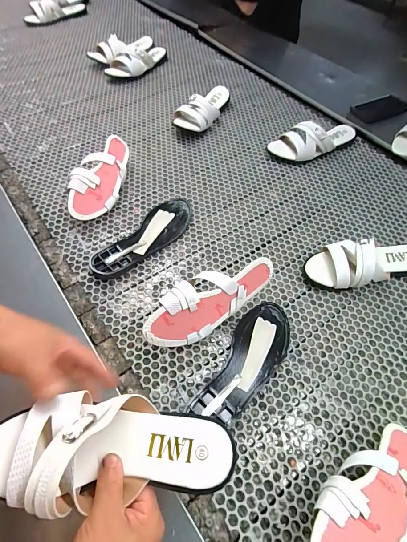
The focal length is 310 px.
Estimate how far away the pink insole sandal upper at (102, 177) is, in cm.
67.4
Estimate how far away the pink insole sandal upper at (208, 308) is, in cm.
52.2
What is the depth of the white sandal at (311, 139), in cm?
78.9
